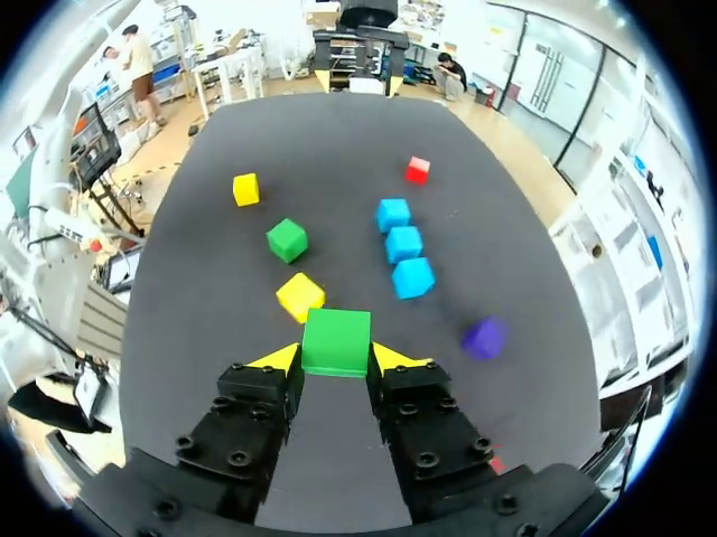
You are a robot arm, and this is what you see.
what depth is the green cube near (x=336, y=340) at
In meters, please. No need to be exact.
Around 0.10 m.

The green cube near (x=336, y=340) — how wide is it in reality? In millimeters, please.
roughly 30 mm

